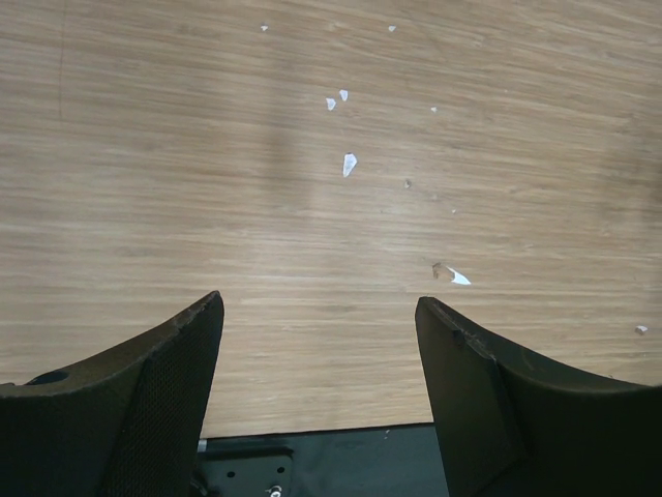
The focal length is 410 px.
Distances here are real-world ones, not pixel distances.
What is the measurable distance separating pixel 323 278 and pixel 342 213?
5.0 centimetres

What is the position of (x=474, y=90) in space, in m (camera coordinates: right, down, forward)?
(0.101, -0.113, 0.286)

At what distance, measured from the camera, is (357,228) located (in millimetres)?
296

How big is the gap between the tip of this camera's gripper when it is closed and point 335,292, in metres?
0.159

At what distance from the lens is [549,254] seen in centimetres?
34.4

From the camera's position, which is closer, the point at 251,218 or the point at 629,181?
the point at 251,218

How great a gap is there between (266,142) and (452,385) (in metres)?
0.203

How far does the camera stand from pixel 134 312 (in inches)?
10.86

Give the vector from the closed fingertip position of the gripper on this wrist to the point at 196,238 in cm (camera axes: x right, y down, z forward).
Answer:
(-8.7, -2.6, 12.2)

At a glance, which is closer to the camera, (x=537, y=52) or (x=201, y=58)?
(x=201, y=58)

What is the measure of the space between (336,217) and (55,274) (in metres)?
0.187

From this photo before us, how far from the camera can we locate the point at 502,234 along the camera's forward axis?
0.327m

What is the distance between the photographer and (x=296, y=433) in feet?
1.111

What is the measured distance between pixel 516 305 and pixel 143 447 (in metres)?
0.338

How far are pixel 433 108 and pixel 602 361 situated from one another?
0.312 m

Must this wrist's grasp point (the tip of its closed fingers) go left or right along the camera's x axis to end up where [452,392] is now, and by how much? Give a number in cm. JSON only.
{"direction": "right", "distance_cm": 3.5}

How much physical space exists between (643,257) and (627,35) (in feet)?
0.634

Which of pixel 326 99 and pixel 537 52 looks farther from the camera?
pixel 537 52

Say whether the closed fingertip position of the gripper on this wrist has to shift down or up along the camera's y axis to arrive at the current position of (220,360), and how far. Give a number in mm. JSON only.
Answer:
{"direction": "down", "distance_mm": 64}

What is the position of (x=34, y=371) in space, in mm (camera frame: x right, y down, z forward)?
(-201, 81, 272)

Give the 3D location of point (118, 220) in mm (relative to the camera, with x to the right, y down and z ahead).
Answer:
(-135, -19, 256)

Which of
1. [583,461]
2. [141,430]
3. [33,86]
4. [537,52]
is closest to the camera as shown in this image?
[583,461]

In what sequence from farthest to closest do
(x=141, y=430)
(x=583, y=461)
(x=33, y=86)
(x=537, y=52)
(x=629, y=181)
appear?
1. (x=629, y=181)
2. (x=537, y=52)
3. (x=33, y=86)
4. (x=141, y=430)
5. (x=583, y=461)

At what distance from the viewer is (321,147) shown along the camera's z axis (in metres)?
0.273

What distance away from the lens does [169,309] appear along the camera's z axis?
0.281 metres

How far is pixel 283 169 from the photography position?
0.889ft

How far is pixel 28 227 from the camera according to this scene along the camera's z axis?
0.803 feet
